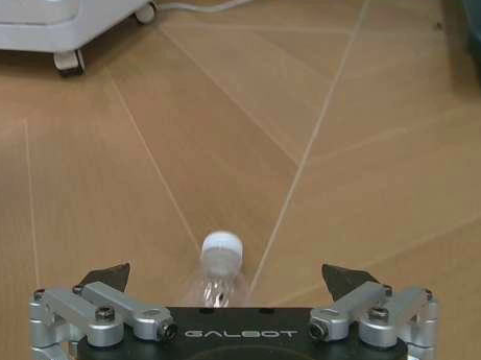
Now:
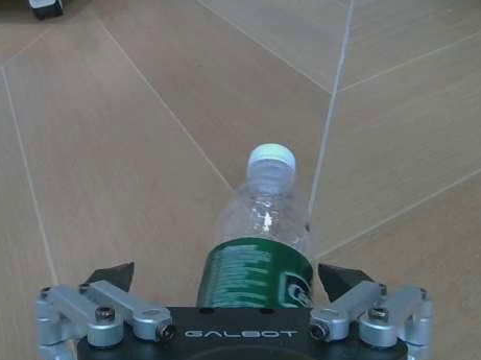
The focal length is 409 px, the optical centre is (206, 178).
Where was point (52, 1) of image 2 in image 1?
[75, 64]
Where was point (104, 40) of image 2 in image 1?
[115, 100]
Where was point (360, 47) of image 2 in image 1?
[334, 121]
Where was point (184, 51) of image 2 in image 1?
[181, 116]
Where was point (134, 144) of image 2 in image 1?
[123, 198]
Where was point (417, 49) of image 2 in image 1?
[384, 127]
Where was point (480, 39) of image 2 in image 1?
[442, 120]
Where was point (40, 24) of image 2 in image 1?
[62, 81]
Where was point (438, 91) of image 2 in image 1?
[394, 167]
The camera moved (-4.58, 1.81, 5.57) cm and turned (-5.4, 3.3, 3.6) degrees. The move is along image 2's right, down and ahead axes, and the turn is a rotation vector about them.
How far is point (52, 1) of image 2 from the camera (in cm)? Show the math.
Same point in image 1: (75, 64)
Lens distortion: small
With the camera's turn undone = (75, 64) rotated by (5.4, -3.3, -3.6) degrees = (35, 28)
Parallax in y = 28 - 1 = 27 px
Pixels from centre = 28 - 178 = -150 px
Depth = (focal length * move down - pixels from centre * move ahead) / parallax = (409 * 1.81 - (-150) * 5.57) / 27 = (740.29 - (-835.5)) / 27 = 1575.79 / 27 = 58.4 cm
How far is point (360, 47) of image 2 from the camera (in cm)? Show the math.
Same point in image 1: (334, 121)
Lens distortion: small
With the camera's turn undone = (334, 121) rotated by (5.4, -3.3, -3.6) degrees = (306, 75)
Parallax in x = 306 - 360 = -54 px
Pixels from centre = 306 - 206 = 100 px
Depth = (focal length * move right - pixels from centre * move ahead) / parallax = (409 * (-4.58) - 100 * 5.57) / (-54) = (-1873.22 - 557) / (-54) = -2430.22 / (-54) = 45.0 cm
